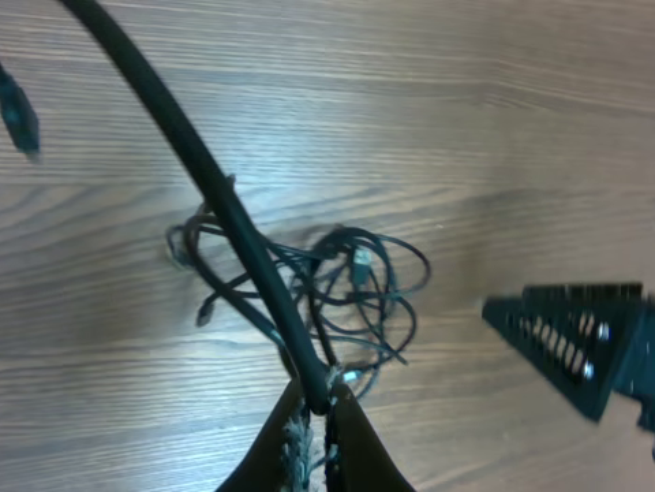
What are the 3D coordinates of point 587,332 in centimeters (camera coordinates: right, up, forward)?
(13.9, -4.6, 23.6)

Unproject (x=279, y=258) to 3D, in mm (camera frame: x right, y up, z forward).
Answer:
(-41, -11, 376)

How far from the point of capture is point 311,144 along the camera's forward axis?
0.380 metres

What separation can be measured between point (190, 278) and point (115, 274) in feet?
0.182

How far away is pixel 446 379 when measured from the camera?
0.439m

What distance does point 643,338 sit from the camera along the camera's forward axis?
0.216 meters

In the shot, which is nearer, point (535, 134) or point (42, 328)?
point (42, 328)

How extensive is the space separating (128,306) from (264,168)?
0.153 metres

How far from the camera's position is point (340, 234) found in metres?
0.392

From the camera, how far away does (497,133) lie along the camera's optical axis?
438mm

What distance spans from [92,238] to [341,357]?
0.229 meters

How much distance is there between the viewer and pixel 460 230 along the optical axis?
1.416 ft

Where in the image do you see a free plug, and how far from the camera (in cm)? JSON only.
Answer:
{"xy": [18, 115], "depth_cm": 31.1}

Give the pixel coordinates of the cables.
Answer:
[313,279]

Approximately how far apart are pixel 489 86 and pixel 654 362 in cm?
30.1

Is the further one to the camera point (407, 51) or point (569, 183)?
point (569, 183)

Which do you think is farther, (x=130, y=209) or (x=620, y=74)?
(x=620, y=74)

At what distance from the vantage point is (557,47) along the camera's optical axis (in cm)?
45.4

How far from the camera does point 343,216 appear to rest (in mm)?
393
